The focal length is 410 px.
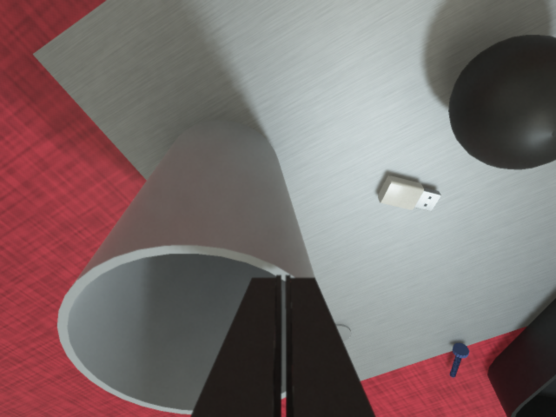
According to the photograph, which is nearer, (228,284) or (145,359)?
(145,359)

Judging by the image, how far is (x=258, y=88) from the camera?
0.203 m

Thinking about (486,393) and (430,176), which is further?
(486,393)

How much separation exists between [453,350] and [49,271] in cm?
30.0

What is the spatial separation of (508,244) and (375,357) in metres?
0.138

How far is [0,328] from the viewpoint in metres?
0.305

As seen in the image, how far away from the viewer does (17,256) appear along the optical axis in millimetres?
264

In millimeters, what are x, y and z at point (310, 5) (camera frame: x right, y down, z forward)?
(14, -89, 182)

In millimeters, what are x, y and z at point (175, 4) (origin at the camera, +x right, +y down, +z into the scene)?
(-45, -89, 180)

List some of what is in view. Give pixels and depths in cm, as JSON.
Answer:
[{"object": "cup", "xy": [183, 299], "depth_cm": 19.7}, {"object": "ball", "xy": [508, 103], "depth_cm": 15.9}, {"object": "plug", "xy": [407, 195], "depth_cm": 23.4}, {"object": "bolt", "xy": [460, 354], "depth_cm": 32.0}]

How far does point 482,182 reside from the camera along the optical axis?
23.9cm

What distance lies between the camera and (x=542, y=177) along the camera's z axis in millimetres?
239

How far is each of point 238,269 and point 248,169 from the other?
67 mm

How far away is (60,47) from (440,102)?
7.23 inches

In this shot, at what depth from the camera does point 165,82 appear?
200 mm

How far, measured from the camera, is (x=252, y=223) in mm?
131

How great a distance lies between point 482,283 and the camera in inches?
11.38

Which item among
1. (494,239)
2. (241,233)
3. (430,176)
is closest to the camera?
(241,233)
